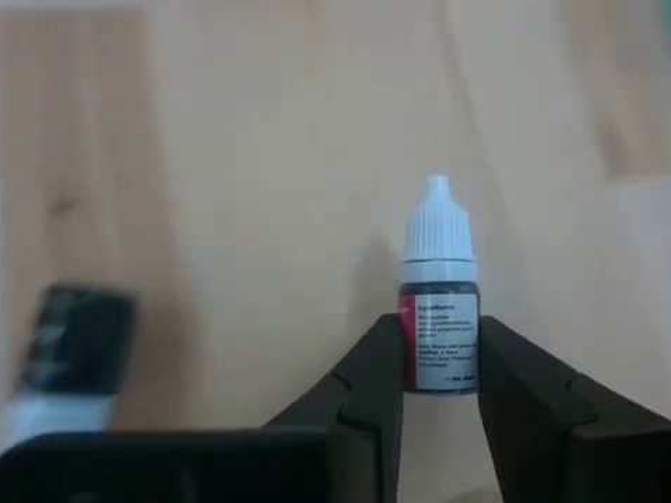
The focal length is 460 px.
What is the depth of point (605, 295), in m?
0.14
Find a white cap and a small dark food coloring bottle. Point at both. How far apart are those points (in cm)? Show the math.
White cap: at (438, 260), depth ≈ 9.8 cm
Small dark food coloring bottle: at (438, 292), depth ≈ 9.6 cm
Difference in the image plane ≈ 0.7 cm
Depth difference = 9.8 - 9.6 = 0.2 cm
Distance = √(difference in the image plane² + depth difference²) = √(0.7² + 0.2²) = 0.7 cm
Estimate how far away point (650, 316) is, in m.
0.14
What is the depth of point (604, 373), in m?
0.14
